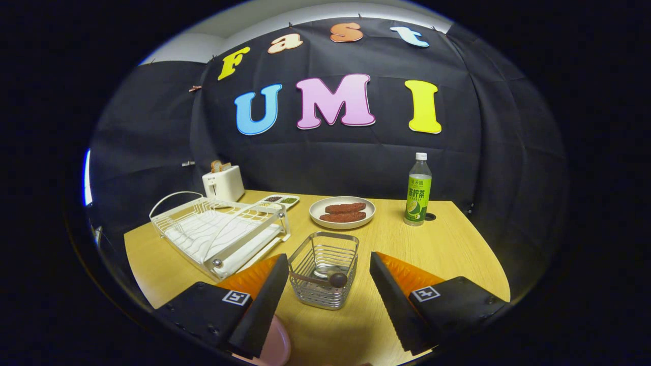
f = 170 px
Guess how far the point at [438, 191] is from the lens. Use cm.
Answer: The camera is 64.1 centimeters from the point at [438, 191].
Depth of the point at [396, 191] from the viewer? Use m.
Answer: Somewhere near 0.672 meters.
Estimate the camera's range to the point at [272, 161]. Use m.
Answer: I'd say 0.769 meters.
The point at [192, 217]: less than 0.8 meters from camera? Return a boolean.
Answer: True
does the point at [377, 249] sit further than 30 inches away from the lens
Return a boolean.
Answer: False
